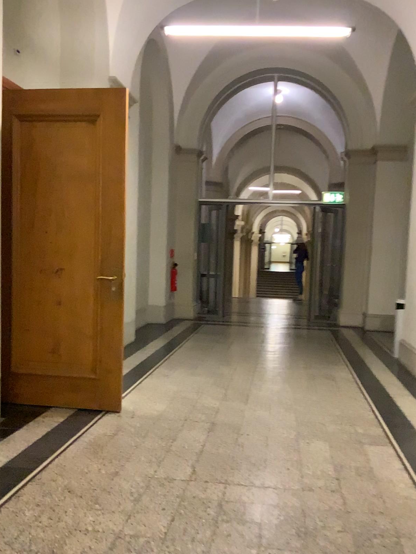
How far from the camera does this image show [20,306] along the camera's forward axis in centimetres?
423

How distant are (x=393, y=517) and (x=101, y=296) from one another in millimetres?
2501

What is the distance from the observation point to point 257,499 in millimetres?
2667

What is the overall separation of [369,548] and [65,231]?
2.97m

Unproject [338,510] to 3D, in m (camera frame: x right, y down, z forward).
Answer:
(0.62, 1.11, 2.59)

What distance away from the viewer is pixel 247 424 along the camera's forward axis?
3839 millimetres

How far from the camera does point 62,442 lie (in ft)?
11.0

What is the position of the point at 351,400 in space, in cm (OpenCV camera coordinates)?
(117, 101, 447)

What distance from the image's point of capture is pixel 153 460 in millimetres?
3127

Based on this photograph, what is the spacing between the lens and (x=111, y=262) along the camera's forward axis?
4087mm

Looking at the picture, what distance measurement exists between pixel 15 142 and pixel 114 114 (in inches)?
31.8

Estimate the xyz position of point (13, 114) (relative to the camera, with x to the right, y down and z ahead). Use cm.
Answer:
(-146, -122, 420)

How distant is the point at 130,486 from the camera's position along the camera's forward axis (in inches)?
109

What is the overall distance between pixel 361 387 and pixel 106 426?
2385mm

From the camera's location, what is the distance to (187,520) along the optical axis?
2.44m

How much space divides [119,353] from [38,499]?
163 centimetres

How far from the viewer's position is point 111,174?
4.05 metres
